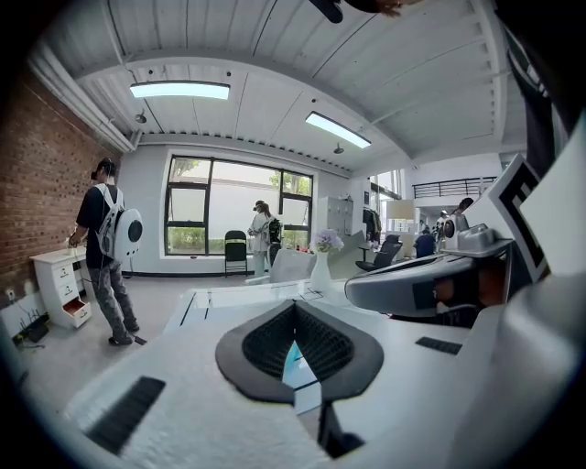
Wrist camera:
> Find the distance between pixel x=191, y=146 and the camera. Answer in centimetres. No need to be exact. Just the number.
218
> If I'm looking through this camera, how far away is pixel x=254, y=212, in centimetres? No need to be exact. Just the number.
316
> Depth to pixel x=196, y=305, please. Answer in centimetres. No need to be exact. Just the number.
44
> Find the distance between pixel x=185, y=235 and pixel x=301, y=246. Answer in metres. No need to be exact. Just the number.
2.85
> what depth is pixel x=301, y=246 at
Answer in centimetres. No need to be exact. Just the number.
378
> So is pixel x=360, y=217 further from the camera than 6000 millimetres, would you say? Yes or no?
No
